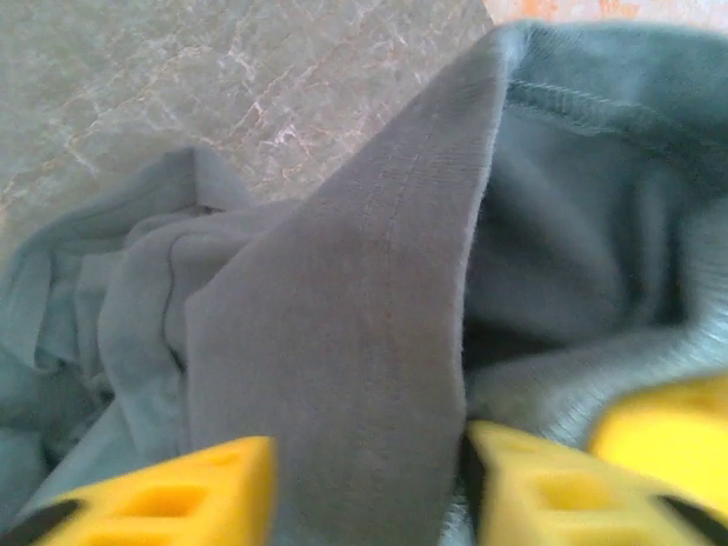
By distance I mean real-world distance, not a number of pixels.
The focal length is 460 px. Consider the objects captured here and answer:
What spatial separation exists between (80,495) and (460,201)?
7.9 centimetres

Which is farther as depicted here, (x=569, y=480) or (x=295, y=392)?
(x=295, y=392)

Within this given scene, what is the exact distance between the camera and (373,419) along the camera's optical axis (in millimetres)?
97

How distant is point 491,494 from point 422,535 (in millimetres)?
27

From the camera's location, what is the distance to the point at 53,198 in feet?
0.917

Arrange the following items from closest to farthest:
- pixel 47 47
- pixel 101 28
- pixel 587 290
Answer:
pixel 587 290 < pixel 47 47 < pixel 101 28

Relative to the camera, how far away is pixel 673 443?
3.02 inches

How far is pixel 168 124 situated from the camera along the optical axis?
32.7 cm

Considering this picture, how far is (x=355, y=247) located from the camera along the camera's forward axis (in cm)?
10.3

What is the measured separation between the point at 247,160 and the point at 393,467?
306 millimetres

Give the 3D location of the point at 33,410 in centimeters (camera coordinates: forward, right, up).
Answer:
(25.4, -18.5, -7.7)

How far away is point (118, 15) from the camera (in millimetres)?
319

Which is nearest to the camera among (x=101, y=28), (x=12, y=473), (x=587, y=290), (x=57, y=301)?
(x=587, y=290)

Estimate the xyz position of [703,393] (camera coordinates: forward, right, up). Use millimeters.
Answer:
(81, 59, -21)

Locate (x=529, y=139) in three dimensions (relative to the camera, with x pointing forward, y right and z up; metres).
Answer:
(0.123, 0.044, 0.035)

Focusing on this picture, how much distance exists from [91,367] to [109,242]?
0.080 meters

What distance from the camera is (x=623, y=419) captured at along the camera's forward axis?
8.2cm

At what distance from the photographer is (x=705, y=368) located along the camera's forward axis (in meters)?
0.085

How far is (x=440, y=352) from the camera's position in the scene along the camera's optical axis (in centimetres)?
9.0

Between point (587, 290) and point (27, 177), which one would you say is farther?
point (27, 177)

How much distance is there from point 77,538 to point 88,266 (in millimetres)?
256

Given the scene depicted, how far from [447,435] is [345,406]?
0.94 inches

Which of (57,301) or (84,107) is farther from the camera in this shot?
(84,107)
